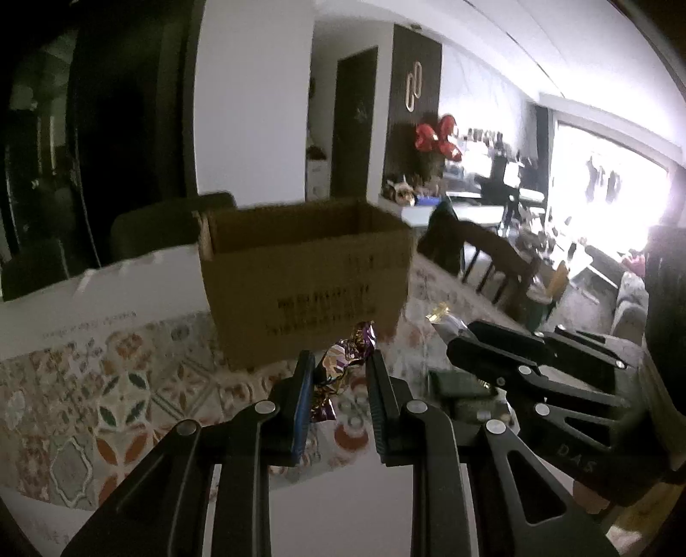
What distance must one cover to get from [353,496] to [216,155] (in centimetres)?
137.8

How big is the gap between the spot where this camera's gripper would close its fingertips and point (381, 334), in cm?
23.0

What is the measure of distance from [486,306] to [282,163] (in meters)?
1.241

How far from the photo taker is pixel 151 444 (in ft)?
0.606

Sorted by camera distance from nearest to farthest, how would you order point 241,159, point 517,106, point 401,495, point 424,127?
point 401,495 < point 241,159 < point 424,127 < point 517,106

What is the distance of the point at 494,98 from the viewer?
237.6 centimetres

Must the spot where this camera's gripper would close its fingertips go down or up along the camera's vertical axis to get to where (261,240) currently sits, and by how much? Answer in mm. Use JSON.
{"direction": "up", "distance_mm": 105}

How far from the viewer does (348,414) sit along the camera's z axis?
25.2 cm

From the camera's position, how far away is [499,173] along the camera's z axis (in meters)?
2.906

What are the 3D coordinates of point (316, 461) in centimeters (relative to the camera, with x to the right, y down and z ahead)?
(-2.1, 15.6, 20.5)

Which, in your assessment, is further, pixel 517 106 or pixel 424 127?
pixel 517 106

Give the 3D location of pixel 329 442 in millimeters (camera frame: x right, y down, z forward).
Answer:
(-10, 145, 223)

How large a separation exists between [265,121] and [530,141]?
4.390 meters

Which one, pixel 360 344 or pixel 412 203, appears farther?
pixel 412 203

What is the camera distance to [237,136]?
1.071 meters

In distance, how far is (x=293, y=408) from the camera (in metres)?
0.078

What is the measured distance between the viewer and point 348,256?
25.5 cm

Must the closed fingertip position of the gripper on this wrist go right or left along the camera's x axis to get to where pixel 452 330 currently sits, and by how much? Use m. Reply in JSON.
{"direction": "right", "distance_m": 0.066}

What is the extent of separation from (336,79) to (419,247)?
3.284 metres

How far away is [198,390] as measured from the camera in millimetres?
255

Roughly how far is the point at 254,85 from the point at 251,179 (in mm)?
516

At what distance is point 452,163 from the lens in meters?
2.608

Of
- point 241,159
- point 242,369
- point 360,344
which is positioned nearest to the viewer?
point 360,344

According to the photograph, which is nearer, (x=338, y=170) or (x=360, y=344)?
(x=360, y=344)

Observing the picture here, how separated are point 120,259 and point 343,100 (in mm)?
3230

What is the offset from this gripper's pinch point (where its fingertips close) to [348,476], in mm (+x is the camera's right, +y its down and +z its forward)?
(8, 130, 63)

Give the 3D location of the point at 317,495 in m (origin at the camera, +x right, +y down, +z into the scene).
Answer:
(-0.020, 0.176, 0.176)
